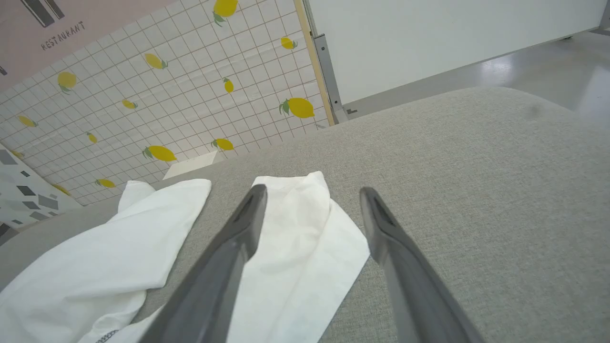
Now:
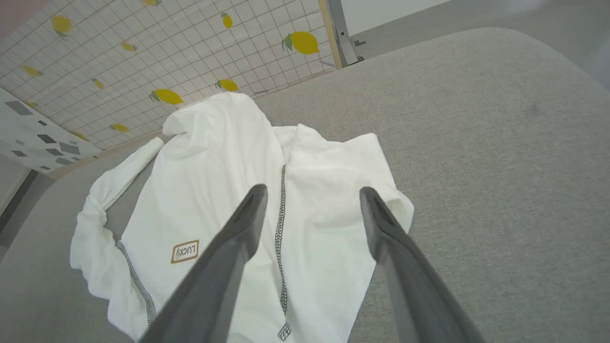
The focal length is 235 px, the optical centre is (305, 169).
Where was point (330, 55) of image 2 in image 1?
[325, 119]
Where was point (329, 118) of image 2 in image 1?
[329, 167]
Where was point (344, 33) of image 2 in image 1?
[337, 102]
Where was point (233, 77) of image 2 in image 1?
[229, 137]
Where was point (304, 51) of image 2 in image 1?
[300, 115]
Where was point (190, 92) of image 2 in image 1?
[184, 150]
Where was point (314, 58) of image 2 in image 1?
[310, 122]
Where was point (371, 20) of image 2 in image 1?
[362, 91]
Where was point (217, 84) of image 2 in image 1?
[213, 143]
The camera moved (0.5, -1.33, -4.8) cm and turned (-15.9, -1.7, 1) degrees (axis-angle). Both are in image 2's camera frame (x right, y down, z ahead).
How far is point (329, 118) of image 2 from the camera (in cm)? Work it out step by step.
In image 1: (329, 167)
Lens distortion: small
Without the rotation = (329, 167) rotated by (15.9, 1.7, -1) degrees = (337, 99)
Disparity in y = 99 - 118 = -19 px
Pixels from centre = 99 - 169 = -70 px
Depth = (focal length * move down - pixels from centre * move ahead) / disparity = (235 * (-1.33) - (-70) * (-4.8)) / (-19) = (-312.55 - 336) / (-19) = -648.55 / (-19) = 34.1 cm
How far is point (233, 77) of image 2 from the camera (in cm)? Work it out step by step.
In image 1: (229, 137)
Lens distortion: small
Without the rotation = (229, 137) rotated by (15.9, 1.7, -1) degrees = (230, 68)
Disparity in y = 68 - 77 = -9 px, too small to triangulate
Depth by eye: about 90.5 cm
